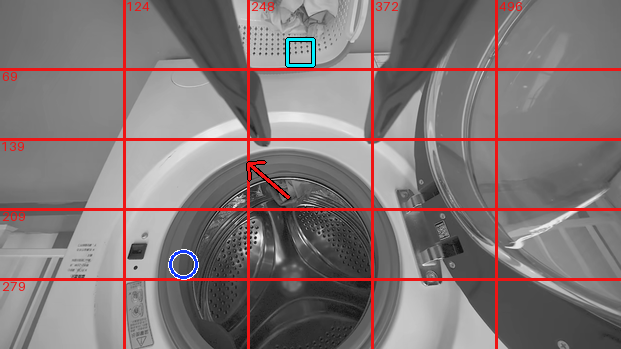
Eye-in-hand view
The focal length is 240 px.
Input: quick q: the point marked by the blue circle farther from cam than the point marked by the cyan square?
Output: no
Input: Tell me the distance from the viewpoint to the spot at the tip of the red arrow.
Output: approx. 390 mm
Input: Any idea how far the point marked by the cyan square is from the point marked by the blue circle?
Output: approx. 416 mm
